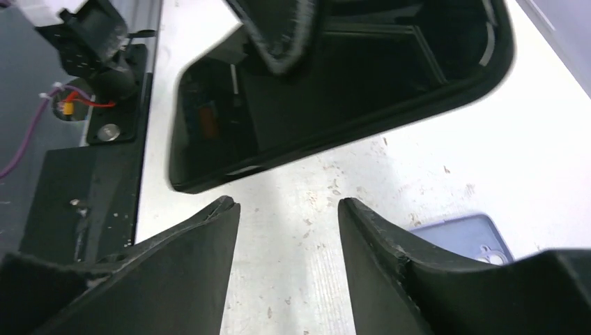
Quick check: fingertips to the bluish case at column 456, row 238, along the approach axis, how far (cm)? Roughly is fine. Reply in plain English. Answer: Looking down the gripper's axis, the fingertips are behind the bluish case at column 456, row 238 by 9cm.
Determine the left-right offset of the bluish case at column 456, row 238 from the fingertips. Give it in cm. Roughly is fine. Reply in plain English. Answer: The lateral shift required before the jaws line up with the bluish case at column 456, row 238 is 21cm right.
